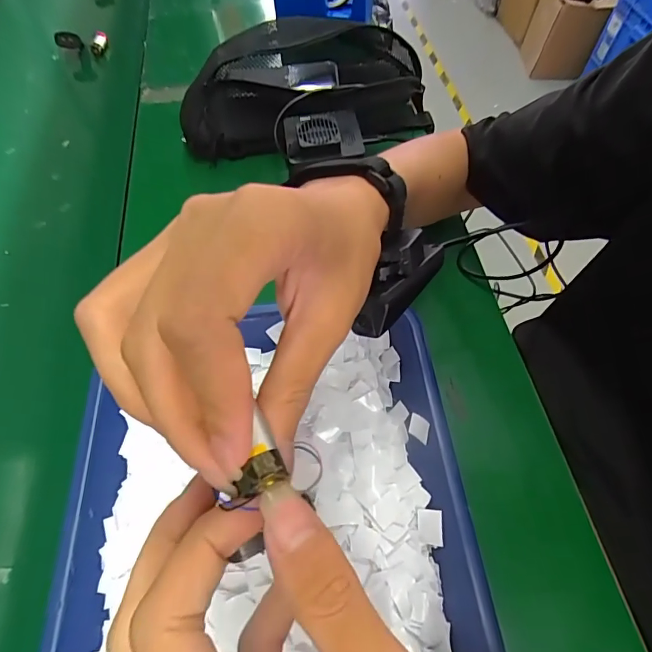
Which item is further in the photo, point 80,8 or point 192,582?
point 80,8

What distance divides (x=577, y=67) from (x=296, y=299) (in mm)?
2264

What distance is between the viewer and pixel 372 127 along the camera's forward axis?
0.477m

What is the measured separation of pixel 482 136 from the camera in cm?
32.9

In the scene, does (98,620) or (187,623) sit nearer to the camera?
(187,623)

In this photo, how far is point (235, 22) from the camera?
2.464 ft

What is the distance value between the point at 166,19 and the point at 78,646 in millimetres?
796

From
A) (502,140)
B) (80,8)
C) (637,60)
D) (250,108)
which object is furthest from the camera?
(80,8)

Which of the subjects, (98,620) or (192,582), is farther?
(98,620)

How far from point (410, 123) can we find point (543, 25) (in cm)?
176.4

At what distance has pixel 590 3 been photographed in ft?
5.305

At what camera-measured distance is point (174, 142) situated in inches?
19.58

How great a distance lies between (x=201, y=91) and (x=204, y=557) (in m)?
0.455

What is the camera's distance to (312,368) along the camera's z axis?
15.2 centimetres

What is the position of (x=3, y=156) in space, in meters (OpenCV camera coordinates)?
(-0.381, -0.202, 0.494)

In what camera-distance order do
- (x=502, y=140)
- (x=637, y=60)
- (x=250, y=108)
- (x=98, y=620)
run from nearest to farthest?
(x=637, y=60) < (x=98, y=620) < (x=502, y=140) < (x=250, y=108)

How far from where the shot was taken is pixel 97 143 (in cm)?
56.0

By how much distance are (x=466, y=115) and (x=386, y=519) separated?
1.905m

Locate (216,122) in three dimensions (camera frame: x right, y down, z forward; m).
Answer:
(-0.119, -0.222, 0.452)

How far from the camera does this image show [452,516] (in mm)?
270

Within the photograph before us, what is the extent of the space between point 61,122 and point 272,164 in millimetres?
297

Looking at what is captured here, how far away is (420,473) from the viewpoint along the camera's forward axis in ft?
0.968

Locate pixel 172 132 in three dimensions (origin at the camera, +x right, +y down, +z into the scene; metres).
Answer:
(-0.187, -0.236, 0.507)
